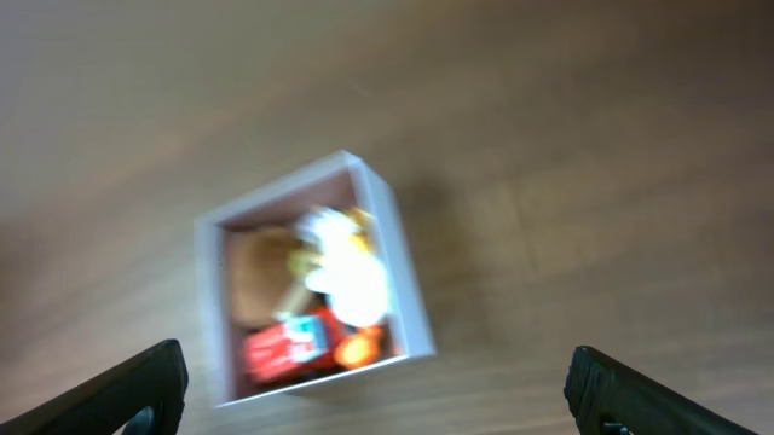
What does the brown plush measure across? roughly 0.06 metres
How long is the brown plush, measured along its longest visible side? roughly 0.10 metres
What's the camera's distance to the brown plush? roughly 0.40 metres
